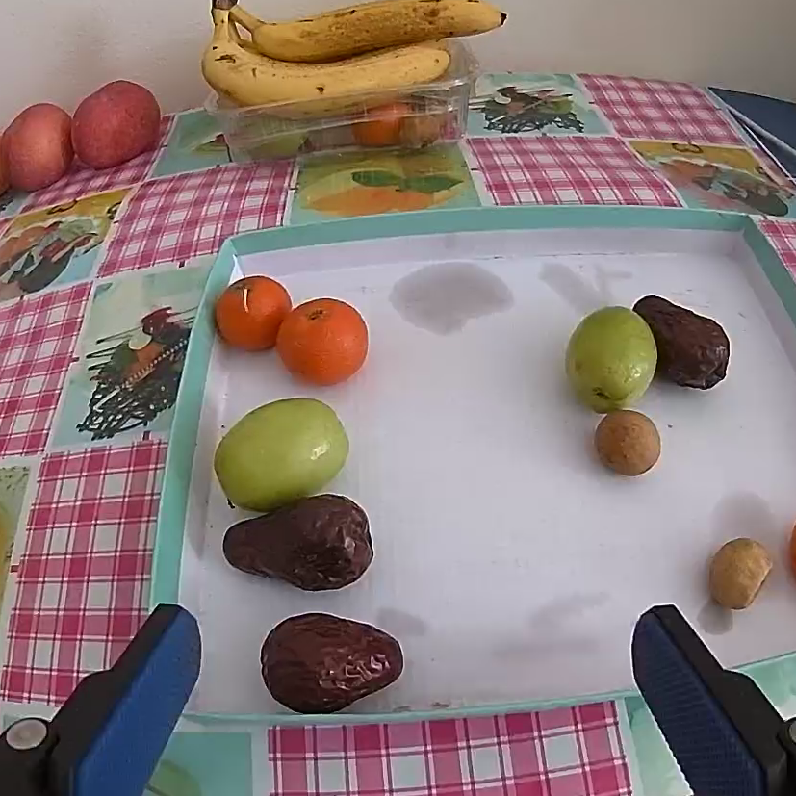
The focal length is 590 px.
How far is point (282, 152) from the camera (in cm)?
37.0
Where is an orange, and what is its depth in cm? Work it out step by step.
Location: (320, 343)
Edge pixels: (276, 341), (367, 341)
Span in the image = 367 - 276 = 91 px
Physical span ≈ 3.9 cm
Distance from the camera = focal length * physical span / span in the image = 590 * 3.9 / 91 = 25.3 cm
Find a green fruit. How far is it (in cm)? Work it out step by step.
Location: (289, 447)
Edge pixels: (216, 477), (343, 428)
Span in the image = sqrt((343 - 216)^2 + (477 - 428)^2) = 136 px
Physical span ≈ 5.0 cm
Distance from the camera = focal length * physical span / span in the image = 590 * 5.0 / 136 = 21.7 cm
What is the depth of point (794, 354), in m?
0.252
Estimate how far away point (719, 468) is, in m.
0.228
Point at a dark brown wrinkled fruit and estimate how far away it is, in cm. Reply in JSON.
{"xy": [320, 664], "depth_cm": 17.0}
